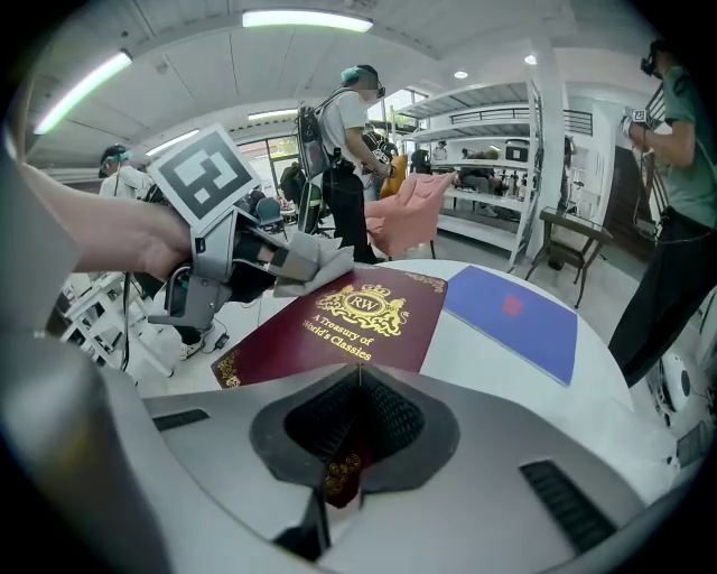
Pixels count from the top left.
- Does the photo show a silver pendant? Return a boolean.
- False
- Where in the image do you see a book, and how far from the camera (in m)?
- 348,320, 0.160 meters
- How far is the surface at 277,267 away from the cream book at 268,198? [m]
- Can't see any cream book.
